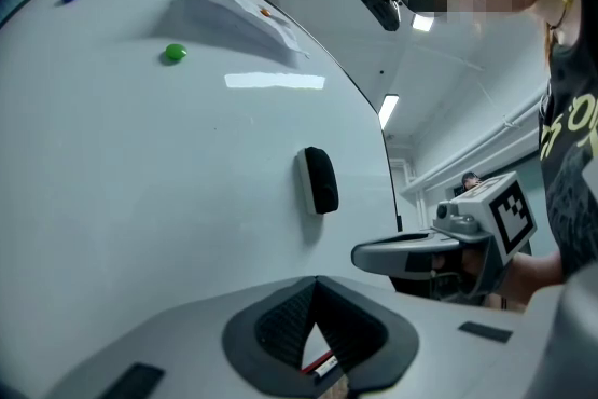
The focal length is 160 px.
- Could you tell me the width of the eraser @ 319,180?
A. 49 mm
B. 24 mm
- A
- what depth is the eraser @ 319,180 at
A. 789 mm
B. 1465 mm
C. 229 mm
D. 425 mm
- C
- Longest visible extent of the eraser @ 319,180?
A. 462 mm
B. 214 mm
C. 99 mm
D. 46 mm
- C
